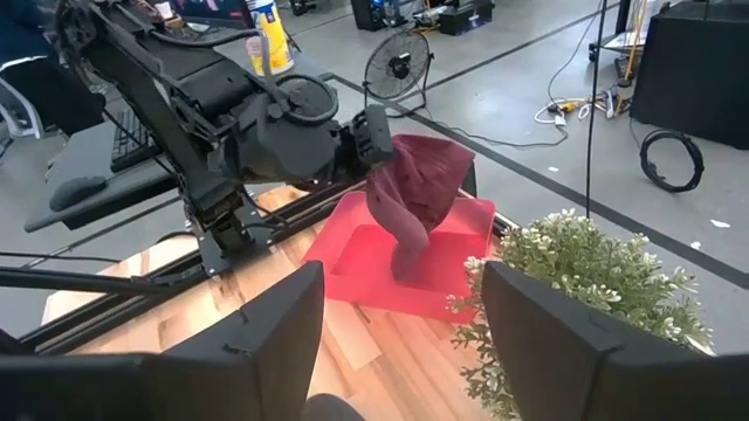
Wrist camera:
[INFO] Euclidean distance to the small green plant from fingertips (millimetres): 237
